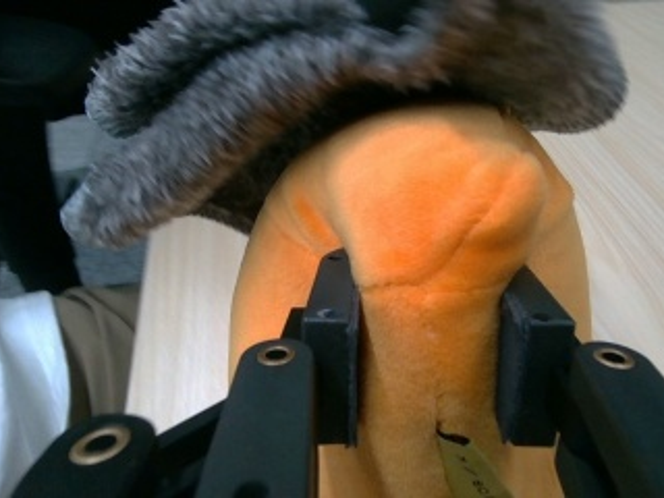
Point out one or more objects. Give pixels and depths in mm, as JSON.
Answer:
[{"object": "orange plush toy", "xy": [432, 237], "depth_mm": 77}]

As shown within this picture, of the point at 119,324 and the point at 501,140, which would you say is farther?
the point at 119,324

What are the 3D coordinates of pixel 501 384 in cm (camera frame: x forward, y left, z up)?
(8.0, -3.1, -2.5)

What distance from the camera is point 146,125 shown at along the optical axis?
0.383 ft

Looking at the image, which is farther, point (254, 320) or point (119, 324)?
point (119, 324)

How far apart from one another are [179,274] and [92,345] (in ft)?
0.362

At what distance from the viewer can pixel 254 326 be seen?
0.357 feet

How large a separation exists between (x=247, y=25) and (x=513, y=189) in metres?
0.066

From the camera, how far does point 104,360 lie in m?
0.317

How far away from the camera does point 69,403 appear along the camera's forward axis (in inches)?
11.57

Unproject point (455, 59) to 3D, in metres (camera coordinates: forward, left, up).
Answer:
(0.088, -0.025, 0.038)

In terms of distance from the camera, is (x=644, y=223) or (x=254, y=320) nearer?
(x=254, y=320)

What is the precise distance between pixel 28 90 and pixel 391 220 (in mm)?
340

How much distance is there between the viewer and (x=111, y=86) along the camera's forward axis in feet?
0.368

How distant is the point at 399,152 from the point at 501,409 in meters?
0.050

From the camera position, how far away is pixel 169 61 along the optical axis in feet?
0.346

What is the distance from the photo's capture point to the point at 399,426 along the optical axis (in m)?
0.082

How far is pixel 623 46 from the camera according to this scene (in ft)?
1.409
